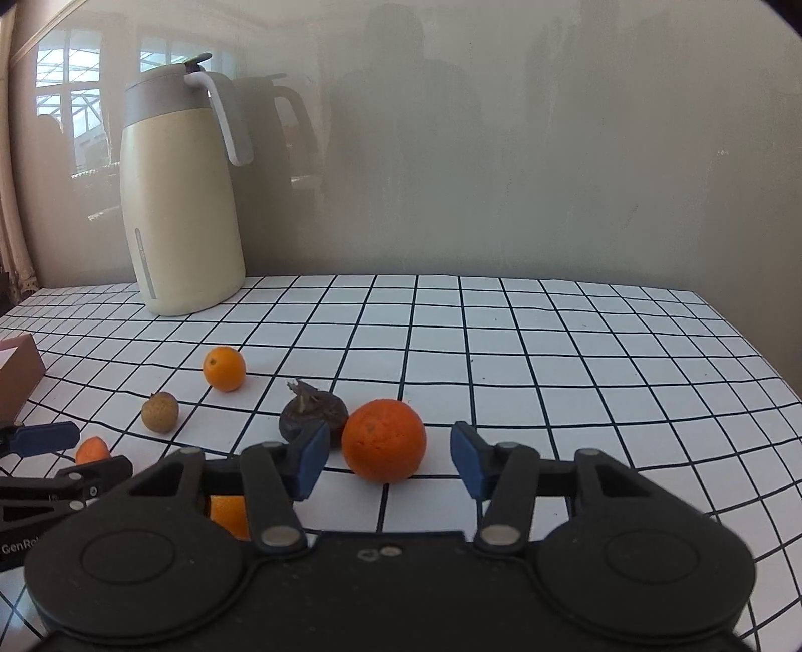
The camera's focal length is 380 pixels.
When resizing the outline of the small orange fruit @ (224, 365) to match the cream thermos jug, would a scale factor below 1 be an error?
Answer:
Yes
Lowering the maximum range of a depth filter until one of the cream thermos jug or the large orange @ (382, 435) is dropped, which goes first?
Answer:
The cream thermos jug
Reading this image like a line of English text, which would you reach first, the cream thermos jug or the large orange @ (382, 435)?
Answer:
The cream thermos jug
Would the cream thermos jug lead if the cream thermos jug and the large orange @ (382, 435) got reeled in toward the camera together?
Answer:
No
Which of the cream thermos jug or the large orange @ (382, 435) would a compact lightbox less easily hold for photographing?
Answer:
The cream thermos jug
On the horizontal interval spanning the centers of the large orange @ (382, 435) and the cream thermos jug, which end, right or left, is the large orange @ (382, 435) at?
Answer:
Right
